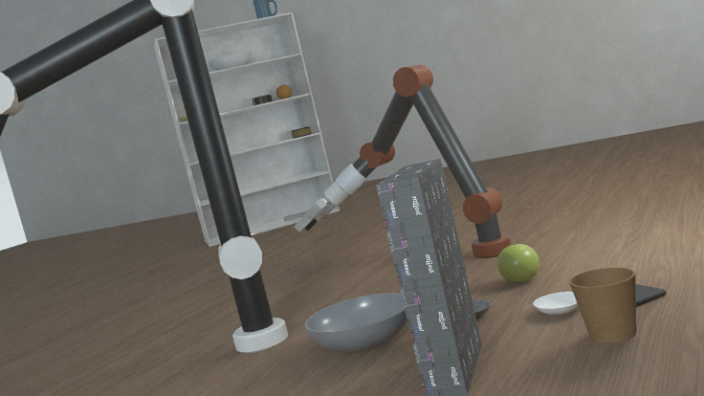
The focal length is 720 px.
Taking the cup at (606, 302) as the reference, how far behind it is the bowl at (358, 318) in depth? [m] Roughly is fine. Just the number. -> 0.3
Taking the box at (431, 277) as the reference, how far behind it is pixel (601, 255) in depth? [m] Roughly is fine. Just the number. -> 0.5
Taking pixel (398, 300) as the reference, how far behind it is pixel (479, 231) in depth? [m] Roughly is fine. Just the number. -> 0.4
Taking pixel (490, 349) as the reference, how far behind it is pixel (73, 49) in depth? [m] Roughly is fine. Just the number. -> 0.2
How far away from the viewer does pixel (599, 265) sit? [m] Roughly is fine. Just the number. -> 1.4
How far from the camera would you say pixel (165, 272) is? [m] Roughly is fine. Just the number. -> 2.5
